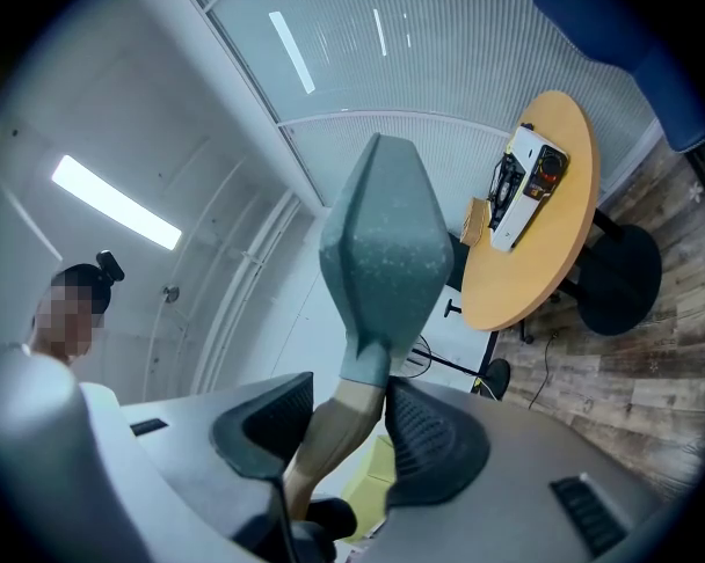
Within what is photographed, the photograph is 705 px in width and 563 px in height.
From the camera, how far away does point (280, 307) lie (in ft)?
7.135

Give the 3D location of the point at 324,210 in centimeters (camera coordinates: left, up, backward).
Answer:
(36.9, 92.8, -217.1)

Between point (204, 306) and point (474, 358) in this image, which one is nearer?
point (474, 358)

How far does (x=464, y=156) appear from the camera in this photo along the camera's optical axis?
83.7 centimetres

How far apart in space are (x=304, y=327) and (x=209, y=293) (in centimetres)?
144.6

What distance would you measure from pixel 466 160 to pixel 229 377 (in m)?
3.535

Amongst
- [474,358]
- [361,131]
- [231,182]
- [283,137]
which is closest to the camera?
[361,131]

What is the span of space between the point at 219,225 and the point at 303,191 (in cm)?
122.7

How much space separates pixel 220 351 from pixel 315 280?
4.762 ft

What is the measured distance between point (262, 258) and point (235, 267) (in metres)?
0.673

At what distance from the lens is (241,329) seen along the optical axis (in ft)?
7.298

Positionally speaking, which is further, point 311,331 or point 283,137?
point 311,331

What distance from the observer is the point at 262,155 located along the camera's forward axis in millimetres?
1482

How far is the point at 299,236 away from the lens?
242.4 cm

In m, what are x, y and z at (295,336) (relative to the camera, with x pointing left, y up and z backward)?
(0.698, -0.668, -2.011)

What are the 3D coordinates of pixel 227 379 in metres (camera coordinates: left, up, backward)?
(1.843, -1.436, -2.052)

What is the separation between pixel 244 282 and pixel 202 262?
730 mm

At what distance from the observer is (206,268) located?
6.373 feet

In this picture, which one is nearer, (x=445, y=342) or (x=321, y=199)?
(x=445, y=342)

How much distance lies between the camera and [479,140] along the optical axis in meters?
0.692

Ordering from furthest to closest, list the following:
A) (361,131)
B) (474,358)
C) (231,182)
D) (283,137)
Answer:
(231,182), (474,358), (283,137), (361,131)

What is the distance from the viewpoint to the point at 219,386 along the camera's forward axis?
2032 millimetres

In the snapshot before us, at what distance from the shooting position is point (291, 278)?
2256mm
